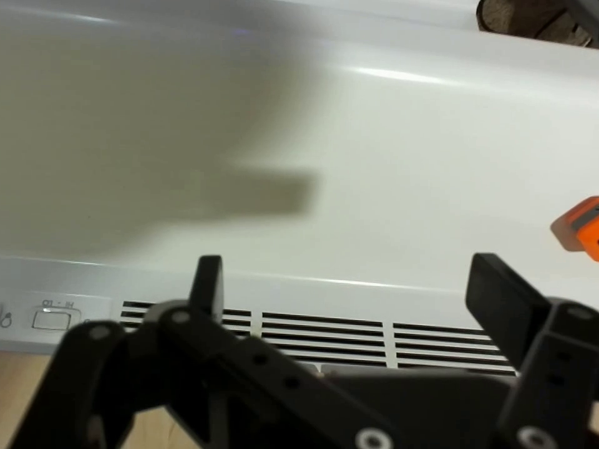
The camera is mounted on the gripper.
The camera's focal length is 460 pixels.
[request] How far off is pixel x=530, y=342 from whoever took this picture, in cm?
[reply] The camera is 13.2 cm from pixel x=530, y=342.
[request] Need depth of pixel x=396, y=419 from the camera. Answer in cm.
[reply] Looks like 8.4 cm.
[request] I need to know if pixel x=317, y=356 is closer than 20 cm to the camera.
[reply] no
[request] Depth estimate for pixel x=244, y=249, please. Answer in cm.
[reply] It's about 29.8 cm away.
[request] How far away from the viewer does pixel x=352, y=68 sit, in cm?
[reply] Pixel x=352, y=68 sits about 23.1 cm away.
